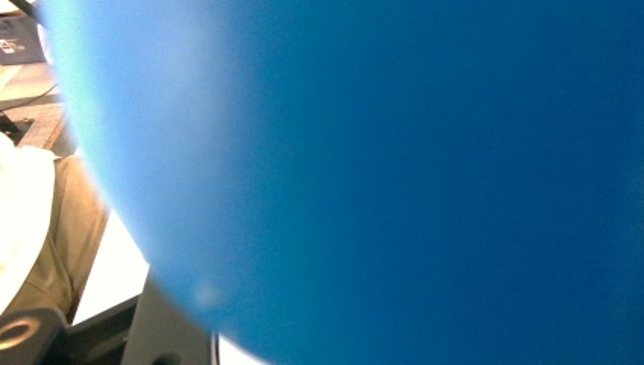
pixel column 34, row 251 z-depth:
27.0 centimeters.
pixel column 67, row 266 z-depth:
31.9 centimeters.
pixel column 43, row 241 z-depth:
27.7 centimeters.
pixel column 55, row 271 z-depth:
29.8 centimeters.
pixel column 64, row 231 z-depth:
31.9 centimeters.
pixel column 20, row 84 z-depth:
150.5 centimeters.
